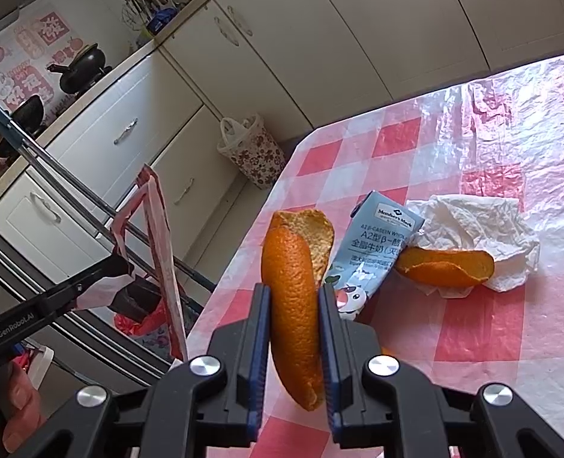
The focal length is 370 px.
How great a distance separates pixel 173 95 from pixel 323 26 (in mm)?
701

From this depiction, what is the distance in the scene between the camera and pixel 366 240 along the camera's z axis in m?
0.247

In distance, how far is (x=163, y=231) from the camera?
0.803 feet

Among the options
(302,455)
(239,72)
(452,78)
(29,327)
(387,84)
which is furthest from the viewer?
(239,72)

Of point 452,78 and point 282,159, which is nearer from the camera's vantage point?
point 452,78

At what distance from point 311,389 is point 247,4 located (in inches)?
51.88

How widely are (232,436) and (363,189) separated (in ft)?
1.083

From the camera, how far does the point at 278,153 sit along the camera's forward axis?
1506 millimetres

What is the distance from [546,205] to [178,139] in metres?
1.411

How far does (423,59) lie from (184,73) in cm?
99.5

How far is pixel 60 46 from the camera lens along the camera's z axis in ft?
5.036

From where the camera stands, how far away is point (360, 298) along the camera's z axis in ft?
0.703

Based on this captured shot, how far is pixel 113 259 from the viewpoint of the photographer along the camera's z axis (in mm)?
242

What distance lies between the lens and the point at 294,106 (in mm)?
1415

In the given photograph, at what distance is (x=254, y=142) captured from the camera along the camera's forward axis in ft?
4.685

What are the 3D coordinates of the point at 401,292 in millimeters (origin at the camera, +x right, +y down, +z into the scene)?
(86, 47, 258)

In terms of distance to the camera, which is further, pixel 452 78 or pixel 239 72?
pixel 239 72

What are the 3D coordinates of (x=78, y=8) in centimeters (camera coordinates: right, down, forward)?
(-117.6, -122.7, 159.0)

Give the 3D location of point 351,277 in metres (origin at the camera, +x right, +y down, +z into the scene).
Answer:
(0.044, 0.031, 0.232)

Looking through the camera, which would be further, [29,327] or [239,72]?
[239,72]

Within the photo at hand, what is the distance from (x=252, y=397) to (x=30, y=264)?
0.673 meters

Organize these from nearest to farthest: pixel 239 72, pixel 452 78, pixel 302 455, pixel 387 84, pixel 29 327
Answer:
pixel 29 327
pixel 302 455
pixel 452 78
pixel 387 84
pixel 239 72

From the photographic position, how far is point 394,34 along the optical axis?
1.019 m
